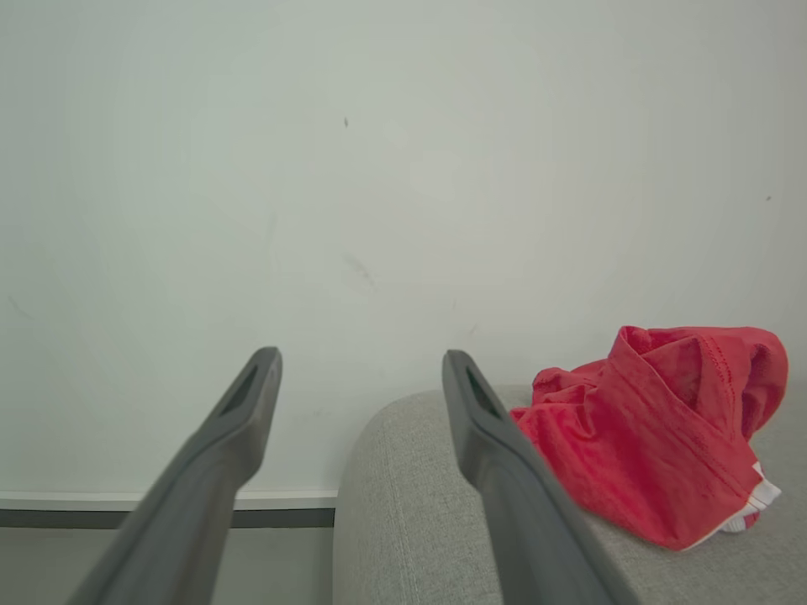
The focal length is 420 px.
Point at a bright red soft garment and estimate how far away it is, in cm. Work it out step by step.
Pixel: (640, 423)
Edges: (648, 539), (649, 329)
Span in pixels = √((649 - 648)² + (539 - 329)²) = 210 px
True span ≈ 12.9 cm
Distance from the camera = focal length · true span / span in pixels = 420 · 12.9 / 210 = 25.8 cm
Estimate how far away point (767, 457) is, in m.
0.302
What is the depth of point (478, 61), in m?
0.452
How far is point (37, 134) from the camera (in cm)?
43.8
